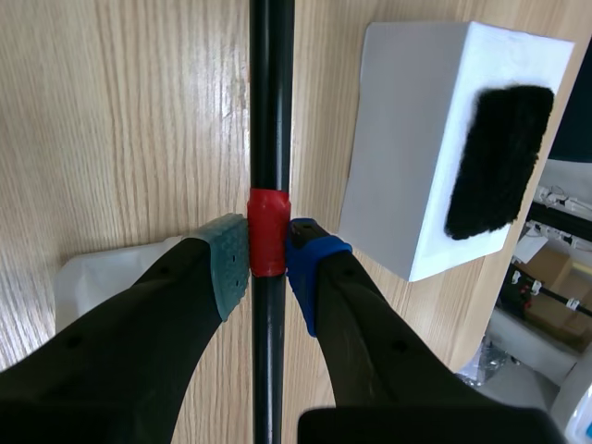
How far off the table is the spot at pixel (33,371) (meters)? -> 0.149
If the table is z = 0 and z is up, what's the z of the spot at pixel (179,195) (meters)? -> 0.000
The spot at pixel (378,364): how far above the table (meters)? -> 0.173
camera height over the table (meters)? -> 0.202
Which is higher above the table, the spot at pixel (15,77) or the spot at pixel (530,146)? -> spot at pixel (530,146)
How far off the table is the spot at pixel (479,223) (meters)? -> 0.086
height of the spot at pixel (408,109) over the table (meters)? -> 0.047
